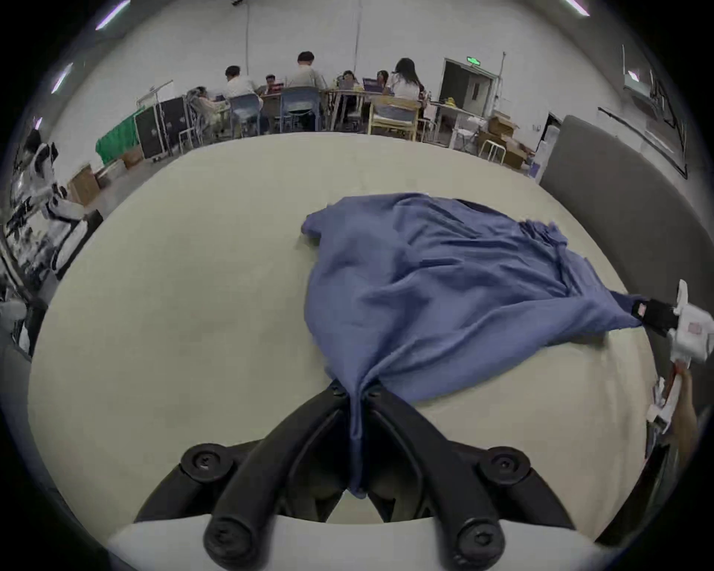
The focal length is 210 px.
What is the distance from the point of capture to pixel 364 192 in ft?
1.346

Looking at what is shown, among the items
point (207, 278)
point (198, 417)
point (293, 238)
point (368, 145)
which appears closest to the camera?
point (198, 417)

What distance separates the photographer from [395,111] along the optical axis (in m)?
1.806

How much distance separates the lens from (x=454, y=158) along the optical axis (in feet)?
2.414

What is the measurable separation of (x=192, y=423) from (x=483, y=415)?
0.291m

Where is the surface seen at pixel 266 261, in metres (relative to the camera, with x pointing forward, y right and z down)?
(0.269, -0.124, -0.035)

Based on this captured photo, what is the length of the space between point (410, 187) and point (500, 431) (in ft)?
1.580

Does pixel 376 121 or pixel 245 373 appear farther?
pixel 376 121

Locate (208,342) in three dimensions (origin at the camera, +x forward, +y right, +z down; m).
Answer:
(0.190, -0.164, 0.062)

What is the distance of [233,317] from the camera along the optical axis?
21.4 cm

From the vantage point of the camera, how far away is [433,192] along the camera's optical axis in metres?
0.446

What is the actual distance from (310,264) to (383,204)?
14.9 centimetres

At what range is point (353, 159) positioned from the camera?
547mm

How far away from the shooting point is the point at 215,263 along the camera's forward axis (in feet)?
0.855

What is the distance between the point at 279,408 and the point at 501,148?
3.955 metres

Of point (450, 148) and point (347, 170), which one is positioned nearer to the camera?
point (347, 170)

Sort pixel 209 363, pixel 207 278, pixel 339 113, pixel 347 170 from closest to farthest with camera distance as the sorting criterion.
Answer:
pixel 209 363
pixel 207 278
pixel 347 170
pixel 339 113

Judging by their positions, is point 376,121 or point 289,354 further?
point 376,121

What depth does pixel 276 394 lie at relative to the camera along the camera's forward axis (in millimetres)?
170

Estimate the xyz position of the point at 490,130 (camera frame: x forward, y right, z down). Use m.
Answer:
(3.852, 3.524, -4.147)

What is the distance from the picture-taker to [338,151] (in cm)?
59.6

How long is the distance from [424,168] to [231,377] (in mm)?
675

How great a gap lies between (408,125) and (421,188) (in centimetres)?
221.5
